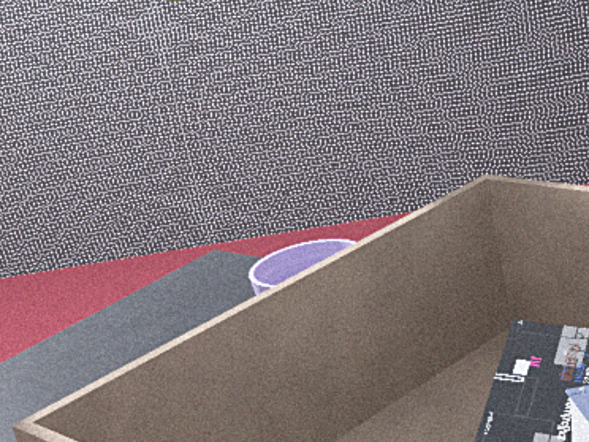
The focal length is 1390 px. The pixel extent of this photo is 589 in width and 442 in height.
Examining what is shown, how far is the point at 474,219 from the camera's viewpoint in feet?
3.247

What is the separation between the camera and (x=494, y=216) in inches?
39.41

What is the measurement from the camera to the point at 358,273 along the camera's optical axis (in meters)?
0.921

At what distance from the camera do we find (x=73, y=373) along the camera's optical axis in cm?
113.7

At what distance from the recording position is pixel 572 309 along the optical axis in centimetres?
97.7

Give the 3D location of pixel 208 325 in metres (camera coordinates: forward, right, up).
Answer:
(0.848, -0.052, -0.063)

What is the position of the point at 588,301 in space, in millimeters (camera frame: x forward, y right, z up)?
(963, 205, -57)

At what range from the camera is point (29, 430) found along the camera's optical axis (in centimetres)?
76.4

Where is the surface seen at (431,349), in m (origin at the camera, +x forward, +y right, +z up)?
(0.976, 0.096, -0.090)

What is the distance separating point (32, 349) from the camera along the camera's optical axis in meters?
1.205

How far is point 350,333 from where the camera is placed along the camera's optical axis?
3.028 feet

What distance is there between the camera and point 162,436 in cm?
83.2
